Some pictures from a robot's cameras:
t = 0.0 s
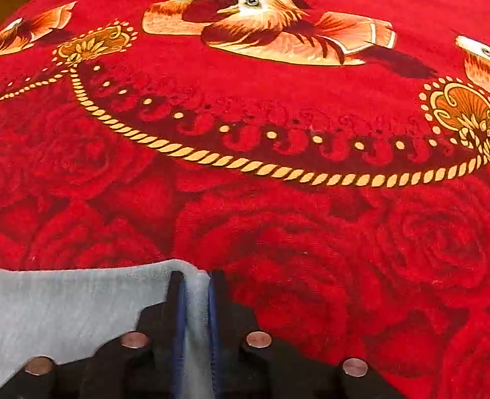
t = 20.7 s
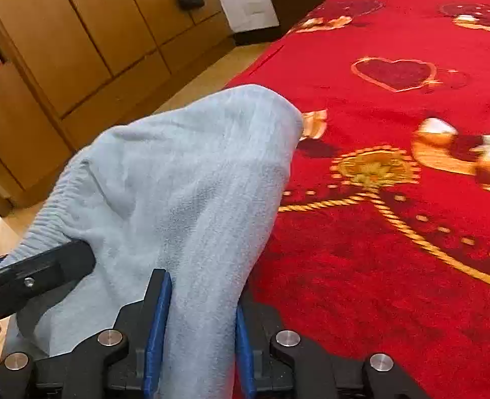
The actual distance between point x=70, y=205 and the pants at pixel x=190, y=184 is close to 9 centimetres.
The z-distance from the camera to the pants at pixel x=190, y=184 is 12 centimetres.
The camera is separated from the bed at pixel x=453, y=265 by 18 centimetres.
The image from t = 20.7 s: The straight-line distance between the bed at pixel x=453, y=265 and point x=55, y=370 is 23 centimetres.
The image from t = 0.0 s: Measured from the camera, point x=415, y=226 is 13 centimetres away.
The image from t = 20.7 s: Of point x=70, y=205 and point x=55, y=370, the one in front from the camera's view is point x=55, y=370.
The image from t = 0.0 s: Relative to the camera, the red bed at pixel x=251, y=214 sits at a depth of 13 centimetres.
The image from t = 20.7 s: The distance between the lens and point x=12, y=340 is 13 centimetres.
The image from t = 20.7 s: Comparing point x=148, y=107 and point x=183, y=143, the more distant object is point x=148, y=107.
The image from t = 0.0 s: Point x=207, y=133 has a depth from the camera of 16 centimetres.
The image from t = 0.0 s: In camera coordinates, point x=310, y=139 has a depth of 15 centimetres.
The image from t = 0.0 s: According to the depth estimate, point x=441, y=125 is 15 centimetres from the camera.
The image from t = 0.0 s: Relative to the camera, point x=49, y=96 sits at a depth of 19 centimetres.
